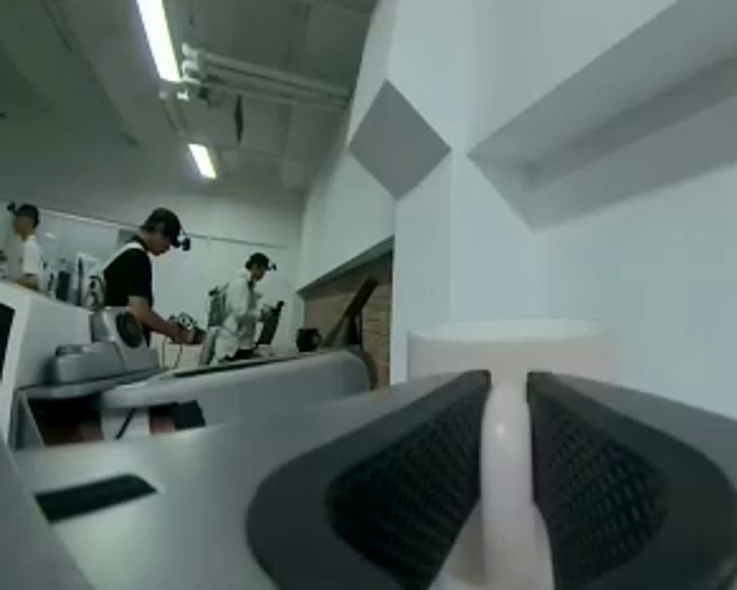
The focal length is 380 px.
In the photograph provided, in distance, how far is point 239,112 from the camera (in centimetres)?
355.3

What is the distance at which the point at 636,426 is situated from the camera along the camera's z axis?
0.07 m

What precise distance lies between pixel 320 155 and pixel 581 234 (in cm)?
412.6

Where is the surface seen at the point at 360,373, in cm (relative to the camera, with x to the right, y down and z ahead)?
(-0.4, 3.3, 17.1)

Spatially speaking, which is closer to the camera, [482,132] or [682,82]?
[682,82]

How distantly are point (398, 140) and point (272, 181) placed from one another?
5444 millimetres

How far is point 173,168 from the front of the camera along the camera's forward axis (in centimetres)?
574.8

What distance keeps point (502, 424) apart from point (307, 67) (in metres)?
3.52

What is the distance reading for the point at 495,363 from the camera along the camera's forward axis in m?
0.12

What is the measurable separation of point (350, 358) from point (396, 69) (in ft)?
2.34

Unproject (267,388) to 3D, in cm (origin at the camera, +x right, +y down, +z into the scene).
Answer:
(-3.9, 3.6, 16.0)

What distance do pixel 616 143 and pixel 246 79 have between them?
3037 mm

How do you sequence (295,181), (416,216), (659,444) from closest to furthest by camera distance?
1. (659,444)
2. (416,216)
3. (295,181)

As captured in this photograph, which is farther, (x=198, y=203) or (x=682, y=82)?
(x=198, y=203)

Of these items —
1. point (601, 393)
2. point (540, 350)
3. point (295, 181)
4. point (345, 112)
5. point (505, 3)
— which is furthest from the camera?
point (295, 181)

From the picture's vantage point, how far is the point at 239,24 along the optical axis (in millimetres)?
2637

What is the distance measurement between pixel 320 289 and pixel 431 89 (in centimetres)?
351.5

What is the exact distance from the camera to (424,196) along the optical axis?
0.87 metres

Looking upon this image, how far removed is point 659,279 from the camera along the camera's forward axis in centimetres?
44.2

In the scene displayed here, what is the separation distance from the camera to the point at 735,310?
32.9 centimetres

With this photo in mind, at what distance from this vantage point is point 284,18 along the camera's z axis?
98.67 inches

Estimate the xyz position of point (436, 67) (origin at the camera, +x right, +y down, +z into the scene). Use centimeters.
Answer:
(11.9, -48.0, 71.7)

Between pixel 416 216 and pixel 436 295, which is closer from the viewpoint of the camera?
pixel 436 295
